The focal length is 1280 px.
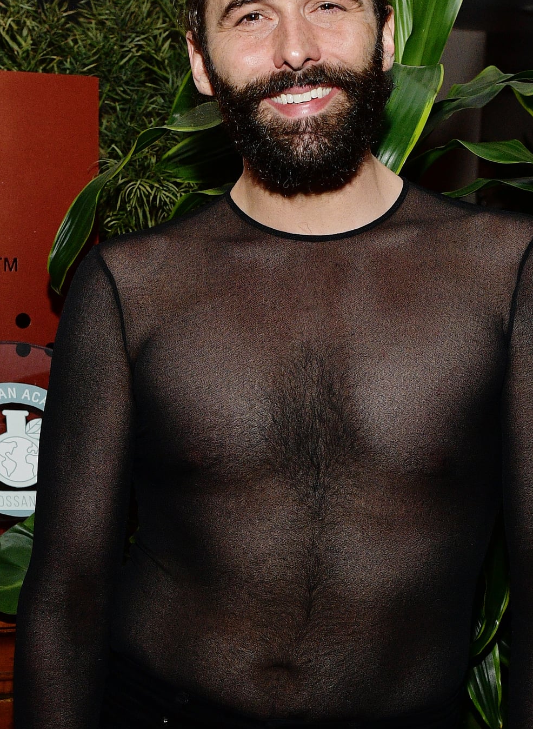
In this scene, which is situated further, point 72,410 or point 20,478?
point 20,478

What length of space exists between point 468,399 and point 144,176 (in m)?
0.81

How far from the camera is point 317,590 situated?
1.15m

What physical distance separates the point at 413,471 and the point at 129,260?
34 centimetres

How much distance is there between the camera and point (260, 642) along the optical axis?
45.4 inches

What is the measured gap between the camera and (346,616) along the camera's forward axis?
3.77 feet

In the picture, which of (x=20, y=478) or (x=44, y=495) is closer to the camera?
(x=44, y=495)

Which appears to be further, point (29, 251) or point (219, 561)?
point (29, 251)

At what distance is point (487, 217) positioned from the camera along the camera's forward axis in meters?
1.21

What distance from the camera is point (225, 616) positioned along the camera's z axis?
3.83ft

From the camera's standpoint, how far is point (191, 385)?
1186 mm

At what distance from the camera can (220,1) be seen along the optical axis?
1277mm

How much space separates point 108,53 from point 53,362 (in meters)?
0.82

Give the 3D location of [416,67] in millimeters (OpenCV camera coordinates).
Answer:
(162, -319, 1432)

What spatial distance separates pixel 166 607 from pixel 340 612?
0.56ft

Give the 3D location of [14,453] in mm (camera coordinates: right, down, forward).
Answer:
(-314, 111, 1585)

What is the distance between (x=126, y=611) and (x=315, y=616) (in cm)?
20

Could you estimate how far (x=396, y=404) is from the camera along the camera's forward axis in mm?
1156

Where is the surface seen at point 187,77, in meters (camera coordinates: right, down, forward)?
(-0.10, -0.36, 1.69)

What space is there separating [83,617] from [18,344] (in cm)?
54

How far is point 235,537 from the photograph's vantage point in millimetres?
1165
